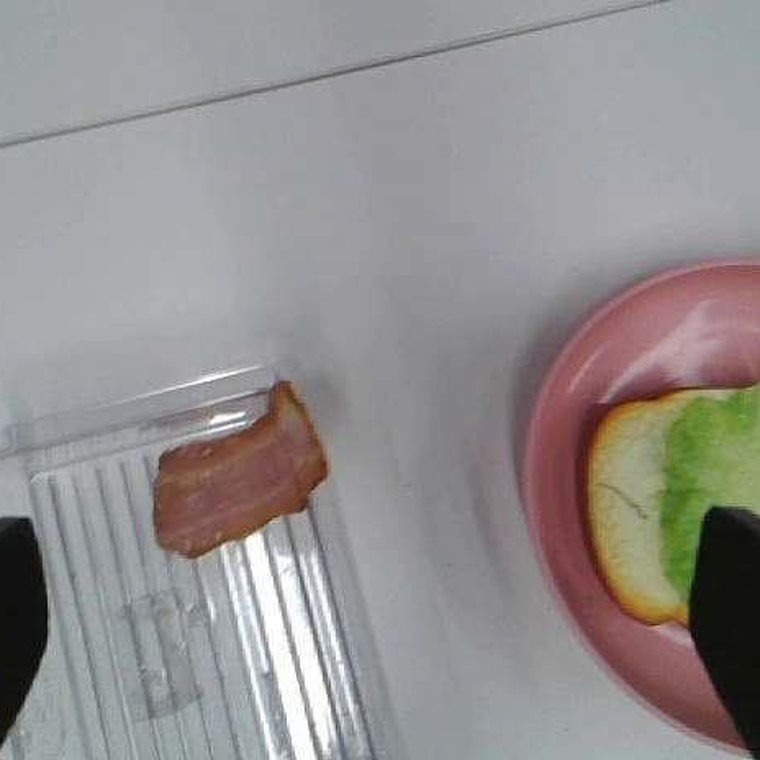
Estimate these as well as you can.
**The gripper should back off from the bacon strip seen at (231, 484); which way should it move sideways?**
right

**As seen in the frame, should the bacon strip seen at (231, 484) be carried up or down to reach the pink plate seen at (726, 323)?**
up

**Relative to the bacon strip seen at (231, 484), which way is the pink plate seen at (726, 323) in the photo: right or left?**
right

